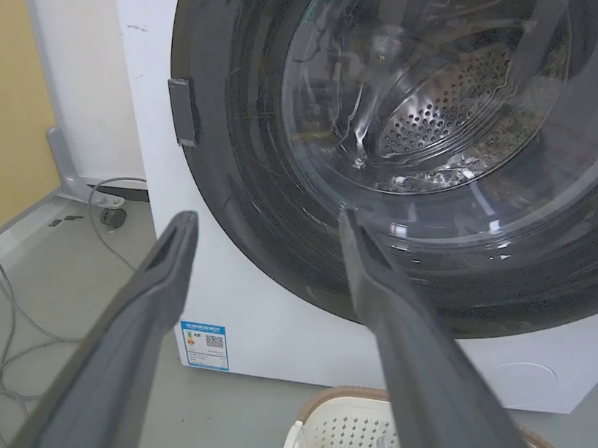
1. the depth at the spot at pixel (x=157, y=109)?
343 mm
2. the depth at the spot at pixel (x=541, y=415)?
589 mm
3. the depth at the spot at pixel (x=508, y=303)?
385 mm
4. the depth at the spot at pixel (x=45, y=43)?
814 mm
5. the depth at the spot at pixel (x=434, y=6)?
305 mm
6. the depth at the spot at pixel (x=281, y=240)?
385 mm
